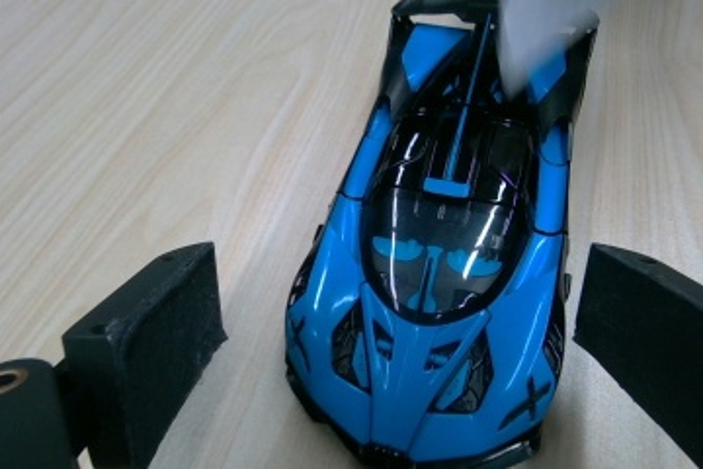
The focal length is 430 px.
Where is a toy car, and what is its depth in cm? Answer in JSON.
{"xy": [426, 315], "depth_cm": 10.2}
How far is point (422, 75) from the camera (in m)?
0.111
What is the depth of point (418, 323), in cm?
10.1
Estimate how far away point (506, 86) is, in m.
0.102
